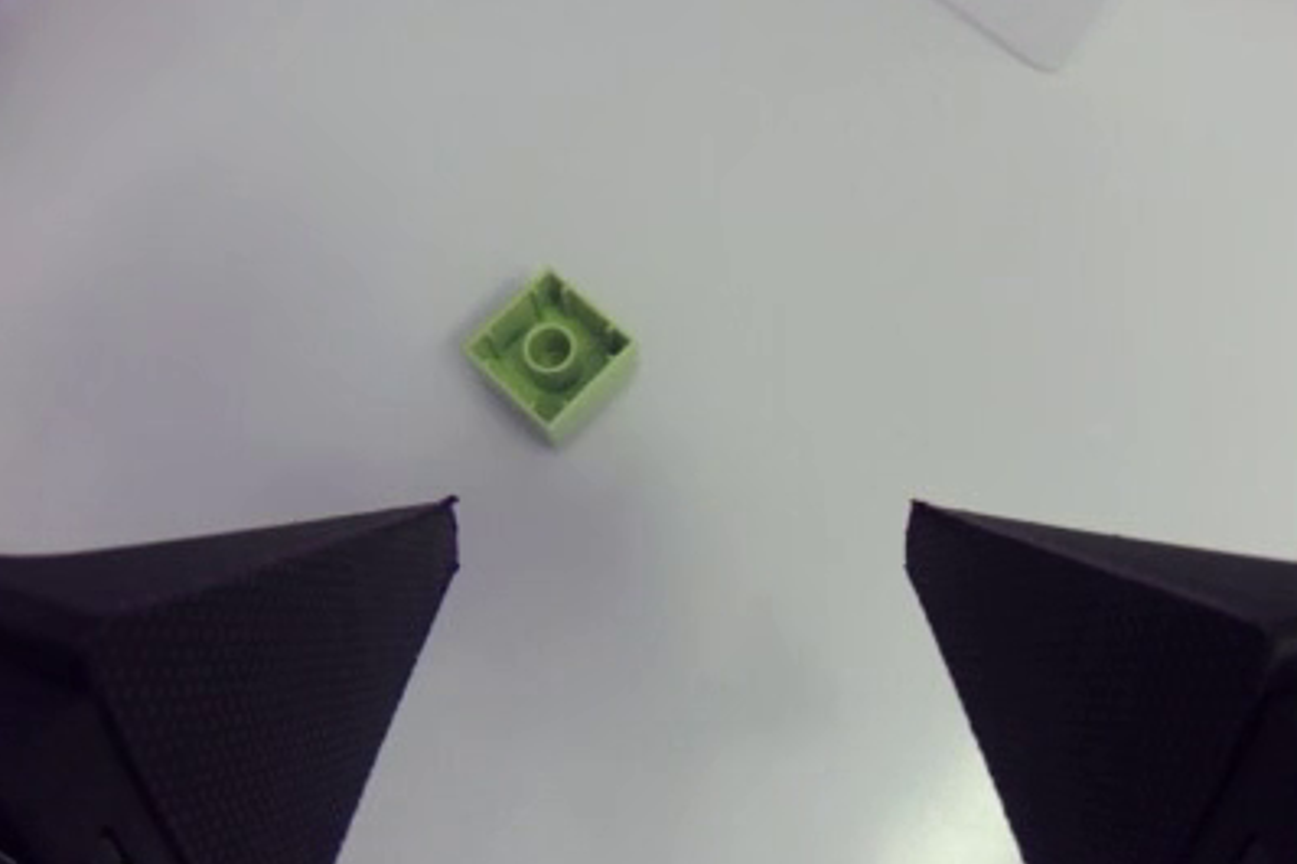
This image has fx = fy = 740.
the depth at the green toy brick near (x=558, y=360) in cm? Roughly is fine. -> 19 cm
